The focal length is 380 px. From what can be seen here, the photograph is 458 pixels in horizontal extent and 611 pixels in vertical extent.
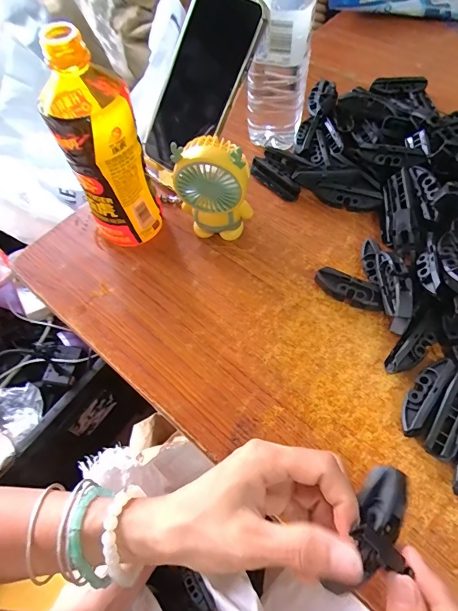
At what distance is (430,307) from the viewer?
0.33 meters

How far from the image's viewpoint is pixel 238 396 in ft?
1.06

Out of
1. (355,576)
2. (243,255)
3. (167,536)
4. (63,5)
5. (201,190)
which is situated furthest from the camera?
(63,5)

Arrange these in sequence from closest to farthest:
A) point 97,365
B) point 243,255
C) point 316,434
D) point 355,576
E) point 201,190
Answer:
point 355,576, point 316,434, point 201,190, point 243,255, point 97,365

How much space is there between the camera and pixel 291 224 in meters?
0.41

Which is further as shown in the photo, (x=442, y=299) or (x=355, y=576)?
(x=442, y=299)

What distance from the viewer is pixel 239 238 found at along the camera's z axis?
1.333 feet

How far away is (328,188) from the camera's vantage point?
1.368 ft

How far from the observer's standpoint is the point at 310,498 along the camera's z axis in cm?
23.1

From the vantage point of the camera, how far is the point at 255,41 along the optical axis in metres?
0.35

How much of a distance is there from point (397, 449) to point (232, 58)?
1.207 ft

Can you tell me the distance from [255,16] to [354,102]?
0.19 metres

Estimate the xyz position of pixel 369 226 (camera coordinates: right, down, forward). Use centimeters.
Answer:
(15.2, -8.5, 40.6)

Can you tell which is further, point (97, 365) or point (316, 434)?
point (97, 365)

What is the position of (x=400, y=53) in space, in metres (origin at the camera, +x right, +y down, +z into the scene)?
(0.264, -0.389, 0.582)

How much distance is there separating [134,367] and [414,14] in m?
0.68

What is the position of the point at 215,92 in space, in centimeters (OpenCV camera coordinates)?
(-1.3, -20.8, 36.9)

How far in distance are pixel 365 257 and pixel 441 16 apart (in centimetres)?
50.8

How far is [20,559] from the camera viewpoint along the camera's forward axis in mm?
241

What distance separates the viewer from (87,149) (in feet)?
1.00

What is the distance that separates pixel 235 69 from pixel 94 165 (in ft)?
0.53

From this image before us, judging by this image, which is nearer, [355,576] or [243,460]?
[355,576]

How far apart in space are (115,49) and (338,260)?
5.032 ft
